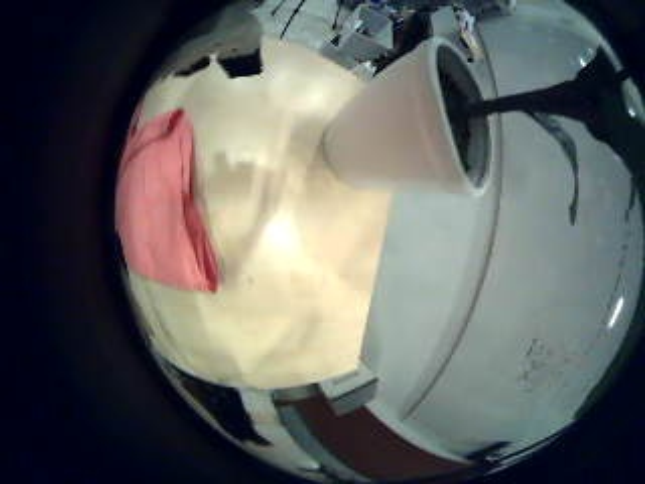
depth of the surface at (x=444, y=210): 69.6 cm.
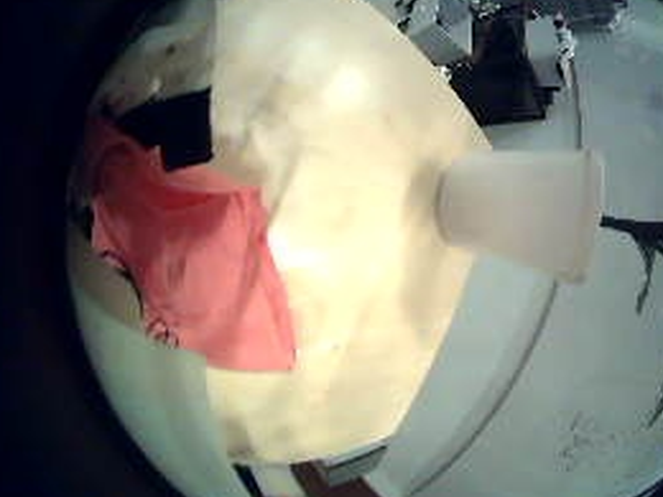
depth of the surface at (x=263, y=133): 15.7 cm.
